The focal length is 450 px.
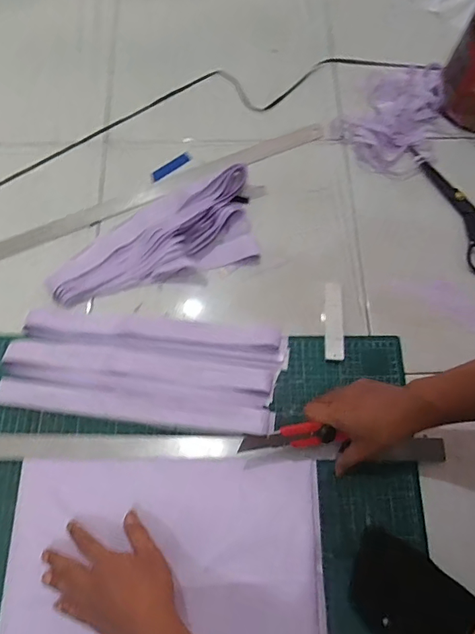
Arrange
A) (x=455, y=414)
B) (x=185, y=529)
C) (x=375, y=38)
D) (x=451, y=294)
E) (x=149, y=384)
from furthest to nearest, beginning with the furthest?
(x=375, y=38)
(x=451, y=294)
(x=149, y=384)
(x=185, y=529)
(x=455, y=414)

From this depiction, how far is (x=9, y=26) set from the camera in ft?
2.434

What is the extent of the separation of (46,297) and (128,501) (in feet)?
0.997

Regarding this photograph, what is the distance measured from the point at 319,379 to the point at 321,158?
36.9 centimetres

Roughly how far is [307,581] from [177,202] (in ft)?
1.790

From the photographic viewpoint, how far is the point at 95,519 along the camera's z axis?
1.775 feet

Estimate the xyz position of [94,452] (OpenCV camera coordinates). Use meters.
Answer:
(-0.184, 0.174, 0.572)

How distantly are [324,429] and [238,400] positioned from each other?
12.0cm

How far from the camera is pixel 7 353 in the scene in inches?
23.73

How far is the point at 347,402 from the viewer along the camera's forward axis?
21.13 inches

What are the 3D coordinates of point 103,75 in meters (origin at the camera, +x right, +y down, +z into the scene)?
(-0.236, -0.425, 0.785)

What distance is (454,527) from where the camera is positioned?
1.842 ft

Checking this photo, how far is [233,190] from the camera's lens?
69.5cm

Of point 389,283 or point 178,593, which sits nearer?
point 178,593

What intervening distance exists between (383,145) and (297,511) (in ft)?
1.915

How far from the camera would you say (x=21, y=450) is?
0.564 metres

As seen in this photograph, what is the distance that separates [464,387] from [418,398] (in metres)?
0.047

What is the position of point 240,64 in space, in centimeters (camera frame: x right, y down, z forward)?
(0.8, -63.8, 112.7)

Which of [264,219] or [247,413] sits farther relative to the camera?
[264,219]

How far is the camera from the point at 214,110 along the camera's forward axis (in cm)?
78.3

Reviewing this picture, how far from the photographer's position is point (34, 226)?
0.698 metres

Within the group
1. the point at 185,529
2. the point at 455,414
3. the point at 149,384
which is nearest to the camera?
the point at 455,414

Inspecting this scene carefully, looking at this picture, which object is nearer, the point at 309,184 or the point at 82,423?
the point at 82,423
